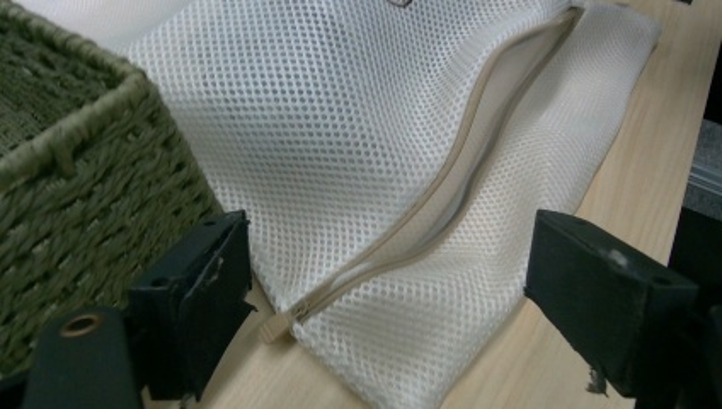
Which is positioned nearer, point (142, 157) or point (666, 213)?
point (142, 157)

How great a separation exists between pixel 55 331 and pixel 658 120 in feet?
1.18

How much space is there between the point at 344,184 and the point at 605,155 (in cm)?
19.0

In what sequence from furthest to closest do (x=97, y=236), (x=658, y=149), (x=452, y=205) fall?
1. (x=658, y=149)
2. (x=452, y=205)
3. (x=97, y=236)

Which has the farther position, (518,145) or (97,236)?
(518,145)

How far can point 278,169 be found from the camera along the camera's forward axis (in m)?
0.19

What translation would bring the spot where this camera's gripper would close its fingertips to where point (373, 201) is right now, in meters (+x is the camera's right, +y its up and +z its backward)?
(-0.003, 0.009, -0.085)

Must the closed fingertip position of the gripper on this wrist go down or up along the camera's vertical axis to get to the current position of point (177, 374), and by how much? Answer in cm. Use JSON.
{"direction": "down", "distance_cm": 2.4}

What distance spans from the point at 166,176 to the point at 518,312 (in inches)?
6.88

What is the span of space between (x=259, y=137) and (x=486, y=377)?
6.28 inches

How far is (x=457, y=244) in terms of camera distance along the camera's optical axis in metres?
0.21

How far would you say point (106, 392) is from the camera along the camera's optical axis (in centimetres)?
4.9

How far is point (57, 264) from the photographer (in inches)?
4.27

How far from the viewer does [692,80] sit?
0.30 metres

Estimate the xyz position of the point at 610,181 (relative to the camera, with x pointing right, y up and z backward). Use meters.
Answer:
(0.164, 0.015, -0.242)

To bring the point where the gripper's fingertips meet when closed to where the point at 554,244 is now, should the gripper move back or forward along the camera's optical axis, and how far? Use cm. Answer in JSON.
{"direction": "back", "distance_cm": 3.0}

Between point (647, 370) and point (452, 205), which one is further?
point (452, 205)

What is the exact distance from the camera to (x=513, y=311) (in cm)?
19.1

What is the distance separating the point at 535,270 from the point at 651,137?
0.25 m

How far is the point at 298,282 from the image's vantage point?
0.629 ft

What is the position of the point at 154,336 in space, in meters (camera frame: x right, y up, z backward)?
(-0.037, -0.024, -0.066)

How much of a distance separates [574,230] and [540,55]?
0.24m

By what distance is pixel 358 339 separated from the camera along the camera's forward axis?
18.1 cm

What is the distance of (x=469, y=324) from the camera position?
18.6cm

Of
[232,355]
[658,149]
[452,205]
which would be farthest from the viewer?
[658,149]

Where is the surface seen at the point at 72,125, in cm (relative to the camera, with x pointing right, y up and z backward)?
(-7.7, 2.1, -9.8)

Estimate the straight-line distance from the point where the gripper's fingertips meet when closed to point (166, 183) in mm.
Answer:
81
